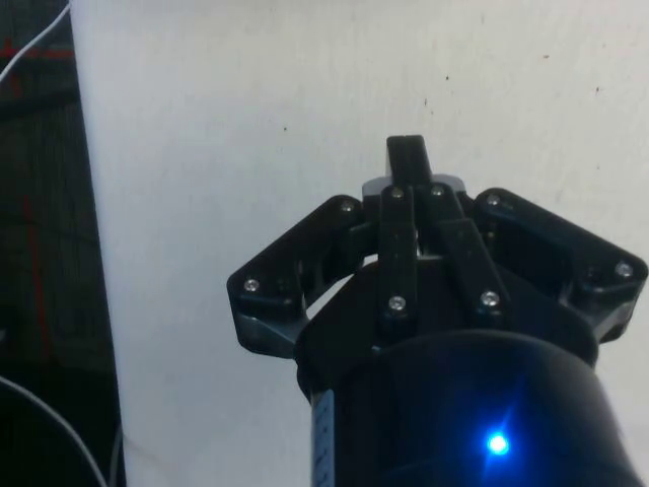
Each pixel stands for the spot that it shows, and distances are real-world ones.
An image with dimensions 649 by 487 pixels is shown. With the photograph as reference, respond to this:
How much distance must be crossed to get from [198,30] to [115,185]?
154 millimetres

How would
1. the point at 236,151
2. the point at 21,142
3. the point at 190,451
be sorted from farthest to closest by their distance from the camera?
the point at 21,142 → the point at 190,451 → the point at 236,151

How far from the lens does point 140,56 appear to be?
50.4 cm

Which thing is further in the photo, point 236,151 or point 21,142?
point 21,142

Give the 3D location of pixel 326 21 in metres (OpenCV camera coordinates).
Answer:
(0.000, -0.178, 0.476)

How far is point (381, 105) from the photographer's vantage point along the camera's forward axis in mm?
492

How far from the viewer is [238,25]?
486 mm

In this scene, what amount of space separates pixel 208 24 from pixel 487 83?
0.222 metres

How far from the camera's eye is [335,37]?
47.9cm

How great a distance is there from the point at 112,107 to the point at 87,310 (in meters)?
1.107

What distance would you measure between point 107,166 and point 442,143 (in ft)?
0.946

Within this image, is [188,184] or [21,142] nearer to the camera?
[188,184]

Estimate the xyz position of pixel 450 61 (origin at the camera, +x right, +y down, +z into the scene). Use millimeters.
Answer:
(95, -147, 474)

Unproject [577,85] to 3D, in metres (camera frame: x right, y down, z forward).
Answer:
(0.190, -0.127, 0.470)

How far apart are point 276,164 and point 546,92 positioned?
220 mm

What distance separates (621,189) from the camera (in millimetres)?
493

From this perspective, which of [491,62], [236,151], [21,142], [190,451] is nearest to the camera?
[491,62]

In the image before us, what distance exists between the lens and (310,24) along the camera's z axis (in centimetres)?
47.8

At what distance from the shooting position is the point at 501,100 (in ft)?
1.575

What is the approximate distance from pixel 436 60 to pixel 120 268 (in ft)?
1.102

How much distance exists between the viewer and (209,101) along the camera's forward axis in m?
0.510

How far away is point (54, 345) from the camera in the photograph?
156.8 cm

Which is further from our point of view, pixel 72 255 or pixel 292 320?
pixel 72 255
